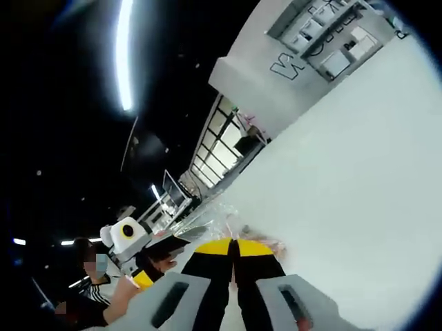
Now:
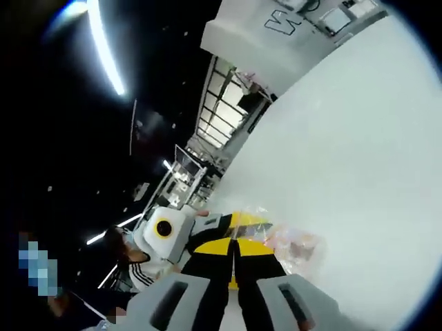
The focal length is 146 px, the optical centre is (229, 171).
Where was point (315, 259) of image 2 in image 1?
hidden
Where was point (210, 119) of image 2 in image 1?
[206, 158]
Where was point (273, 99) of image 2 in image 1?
[268, 142]
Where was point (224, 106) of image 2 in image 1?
[221, 146]
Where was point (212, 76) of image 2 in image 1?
[214, 115]
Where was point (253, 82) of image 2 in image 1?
[252, 125]
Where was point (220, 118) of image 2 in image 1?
[216, 158]
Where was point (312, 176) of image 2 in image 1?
[297, 198]
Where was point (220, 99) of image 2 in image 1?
[219, 139]
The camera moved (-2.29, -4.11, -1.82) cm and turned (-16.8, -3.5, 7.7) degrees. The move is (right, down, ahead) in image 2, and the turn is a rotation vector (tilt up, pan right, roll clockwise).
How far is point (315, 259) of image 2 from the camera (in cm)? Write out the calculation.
In image 1: hidden, so can't triangulate
Depth: about 11.8 cm
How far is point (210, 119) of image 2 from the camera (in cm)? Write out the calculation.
In image 1: (206, 158)
Lens distortion: small
Without the rotation = (206, 158) rotated by (16.8, 3.5, -7.7) degrees = (209, 116)
Disparity in y = 116 - 119 = -3 px, too small to triangulate
Depth: about 519.9 cm
